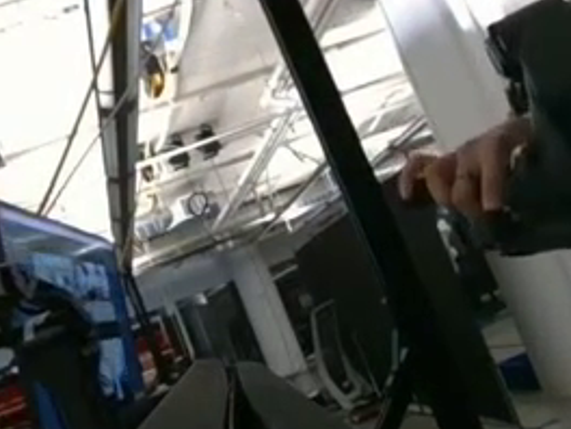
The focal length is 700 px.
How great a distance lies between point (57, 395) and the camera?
693mm

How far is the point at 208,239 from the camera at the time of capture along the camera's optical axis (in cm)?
434.4

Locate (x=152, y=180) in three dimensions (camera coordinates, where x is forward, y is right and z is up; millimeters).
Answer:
(4324, -841, 208)

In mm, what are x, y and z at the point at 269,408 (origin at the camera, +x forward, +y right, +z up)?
(86, -2, -24)

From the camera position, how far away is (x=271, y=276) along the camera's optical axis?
172.72 inches

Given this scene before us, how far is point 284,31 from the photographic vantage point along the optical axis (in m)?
0.823

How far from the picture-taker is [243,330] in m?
4.234

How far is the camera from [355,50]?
4.188m

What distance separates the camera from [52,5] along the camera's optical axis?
266.9 cm

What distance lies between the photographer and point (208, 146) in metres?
4.430

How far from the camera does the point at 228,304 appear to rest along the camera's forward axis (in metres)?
4.262
